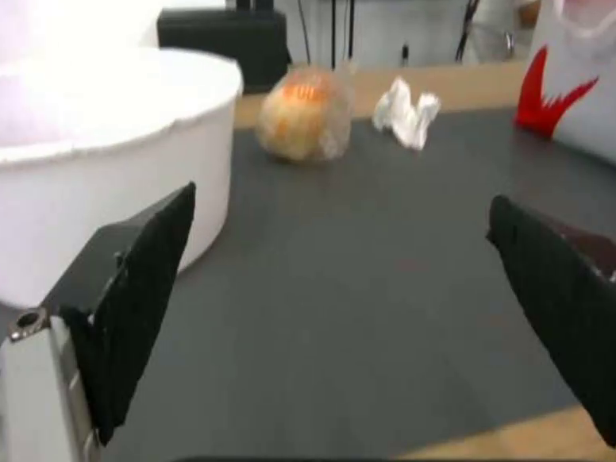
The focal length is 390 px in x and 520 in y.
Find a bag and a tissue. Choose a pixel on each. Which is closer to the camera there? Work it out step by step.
Bag: pixel (606, 90), depth ≈ 39.1 cm
Tissue: pixel (408, 121), depth ≈ 46.9 cm
Comparison: 39.1 < 46.9
Closer to the camera: bag
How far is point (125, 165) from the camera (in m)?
0.22
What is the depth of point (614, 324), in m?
0.08
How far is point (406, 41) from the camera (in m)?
3.25
